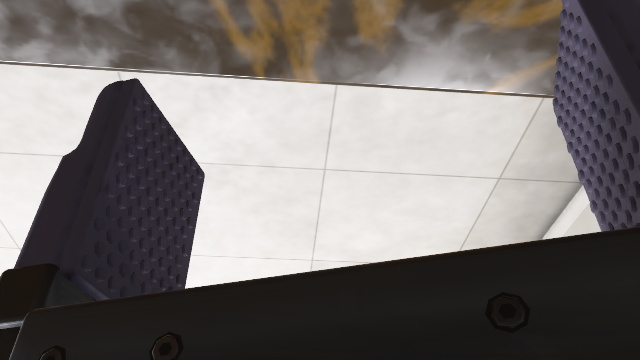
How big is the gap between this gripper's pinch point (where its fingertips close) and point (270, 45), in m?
0.232

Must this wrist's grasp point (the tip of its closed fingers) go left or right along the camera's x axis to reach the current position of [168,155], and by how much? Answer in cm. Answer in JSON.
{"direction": "left", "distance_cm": 4.6}

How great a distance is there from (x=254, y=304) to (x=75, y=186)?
5.5 cm

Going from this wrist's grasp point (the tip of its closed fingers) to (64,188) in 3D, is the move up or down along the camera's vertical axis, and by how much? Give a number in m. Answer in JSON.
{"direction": "down", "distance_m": 0.023}

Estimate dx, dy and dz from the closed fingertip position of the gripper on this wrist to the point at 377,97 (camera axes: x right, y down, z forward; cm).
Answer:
(15.8, -21.6, 139.0)

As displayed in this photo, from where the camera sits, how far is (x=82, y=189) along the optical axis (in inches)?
4.10

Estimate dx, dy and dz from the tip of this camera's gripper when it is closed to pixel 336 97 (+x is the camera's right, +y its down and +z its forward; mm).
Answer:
(40, -216, 1390)

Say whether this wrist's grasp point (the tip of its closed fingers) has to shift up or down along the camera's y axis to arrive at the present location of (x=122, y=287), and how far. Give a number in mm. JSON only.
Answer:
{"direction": "down", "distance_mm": 43}

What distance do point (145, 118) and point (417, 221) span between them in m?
1.939

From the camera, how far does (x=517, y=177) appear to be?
1805mm

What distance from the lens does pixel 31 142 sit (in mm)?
1666

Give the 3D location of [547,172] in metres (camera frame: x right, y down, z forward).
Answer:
(0.768, -0.025, 1.784)

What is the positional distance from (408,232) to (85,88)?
4.106 ft

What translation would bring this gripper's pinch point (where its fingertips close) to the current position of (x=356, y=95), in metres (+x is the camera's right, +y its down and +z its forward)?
(0.097, -0.221, 1.384)

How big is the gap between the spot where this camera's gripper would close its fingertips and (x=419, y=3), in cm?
21.9

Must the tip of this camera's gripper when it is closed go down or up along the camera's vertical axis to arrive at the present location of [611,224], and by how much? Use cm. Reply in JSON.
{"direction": "down", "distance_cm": 3.0}

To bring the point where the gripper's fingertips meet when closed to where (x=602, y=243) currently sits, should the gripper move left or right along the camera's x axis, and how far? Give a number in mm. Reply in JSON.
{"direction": "right", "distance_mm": 26}

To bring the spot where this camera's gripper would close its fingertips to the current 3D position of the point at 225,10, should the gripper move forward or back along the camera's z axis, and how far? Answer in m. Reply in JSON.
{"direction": "forward", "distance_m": 0.198}

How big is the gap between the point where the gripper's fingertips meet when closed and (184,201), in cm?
5.1

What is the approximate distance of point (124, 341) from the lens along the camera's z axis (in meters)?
0.072
